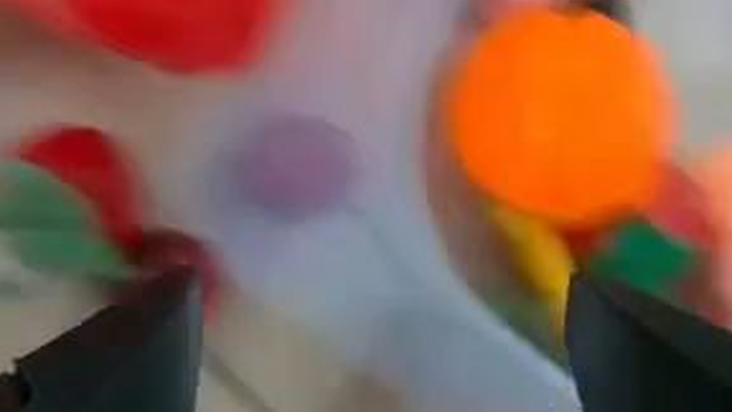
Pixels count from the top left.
> need width of the orange ball near (562, 113)
A) 0.03 m
B) 0.05 m
B
> In this picture, how far from the camera is the orange ball near (562, 113)?
A) 0.18 m
B) 0.03 m
C) 0.10 m
D) 0.05 m
A
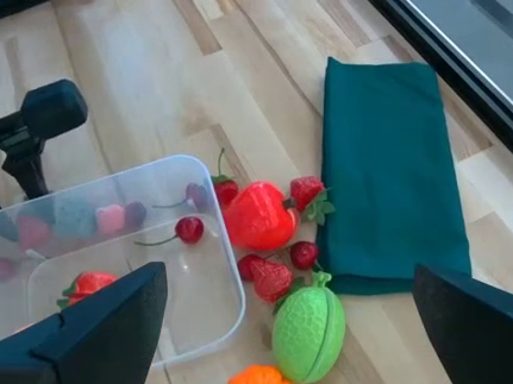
> need width of the dark green rectangular cloth
A) 0.12 m
B) 1.05 m
C) 0.25 m
D) 0.51 m
A
> In this picture, how far from the camera is the dark green rectangular cloth?
A) 0.17 m
B) 0.09 m
C) 0.33 m
C
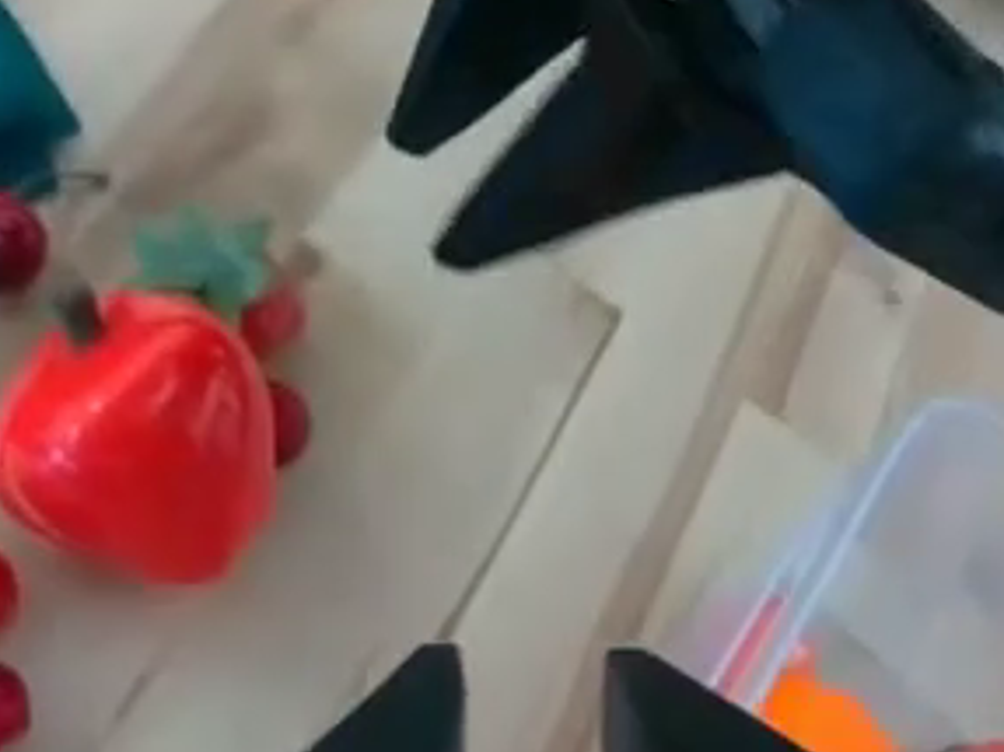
> need width of the big red glossy fruit near (131, 428)
A) 0.06 m
B) 0.03 m
A
> In this picture, how far from the camera is the big red glossy fruit near (131, 428)?
A) 0.05 m
B) 0.02 m
C) 0.21 m
D) 0.10 m
C
